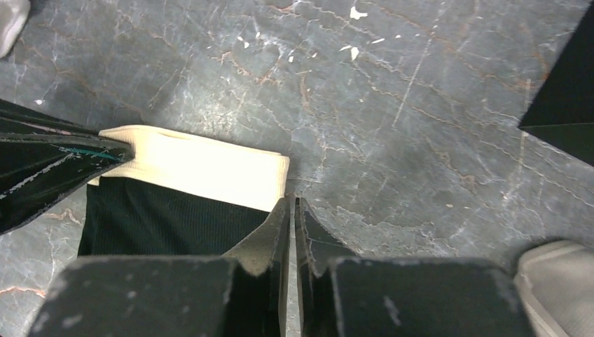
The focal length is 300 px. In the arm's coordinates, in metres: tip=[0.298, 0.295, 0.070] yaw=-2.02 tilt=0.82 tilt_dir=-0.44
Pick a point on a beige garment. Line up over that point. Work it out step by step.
Beige garment: at (553, 280)
Spot straight below the gripper: (294, 187)
Error right in the picture ≈ 0.169 m
Error up in the picture ≈ -0.060 m
Picture right, in the arm's axes = (cos(yaw), sin(yaw)) = (cos(-2.02), sin(-2.02)) = (-0.434, -0.901)
Picture up, in the arm's axes = (-sin(yaw), cos(yaw)) = (0.901, -0.434)
Move = error right * picture right + error up * picture up = 0.169 * (-0.434, -0.901) + (-0.060) * (0.901, -0.434) = (-0.127, -0.126) m
Target = tip + move = (0.298, 0.295) + (-0.127, -0.126) = (0.171, 0.169) m
Distance to move = sqrt((-0.127)^2 + (-0.126)^2) = 0.179 m
Lined up before moving (within 0.02 m)? 0.179 >= 0.02, so no
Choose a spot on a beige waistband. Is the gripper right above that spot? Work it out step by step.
Beige waistband: at (221, 171)
Spot straight below the gripper: (294, 187)
Error right in the picture ≈ -0.047 m
Error up in the picture ≈ 0.012 m
Picture right, in the arm's axes = (cos(yaw), sin(yaw)) = (cos(-2.02), sin(-2.02)) = (-0.434, -0.901)
Picture up, in the arm's axes = (-sin(yaw), cos(yaw)) = (0.901, -0.434)
Move = error right * picture right + error up * picture up = -0.047 * (-0.434, -0.901) + 0.012 * (0.901, -0.434) = (0.031, 0.037) m
Target = tip + move = (0.298, 0.295) + (0.031, 0.037) = (0.329, 0.332) m
Distance to move = sqrt(0.031^2 + 0.037^2) = 0.048 m
Lined up (within 0.02 m)? 0.048 >= 0.02, so no
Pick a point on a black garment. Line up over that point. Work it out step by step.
Black garment: at (149, 219)
Spot straight below the gripper: (294, 187)
Error right in the picture ≈ -0.099 m
Error up in the picture ≈ -0.021 m
Picture right, in the arm's axes = (cos(yaw), sin(yaw)) = (cos(-2.02), sin(-2.02)) = (-0.434, -0.901)
Picture up, in the arm's axes = (-sin(yaw), cos(yaw)) = (0.901, -0.434)
Move = error right * picture right + error up * picture up = -0.099 * (-0.434, -0.901) + (-0.021) * (0.901, -0.434) = (0.024, 0.098) m
Target = tip + move = (0.298, 0.295) + (0.024, 0.098) = (0.322, 0.393) m
Distance to move = sqrt(0.024^2 + 0.098^2) = 0.101 m
Lined up before moving (within 0.02 m)? 0.101 >= 0.02, so no
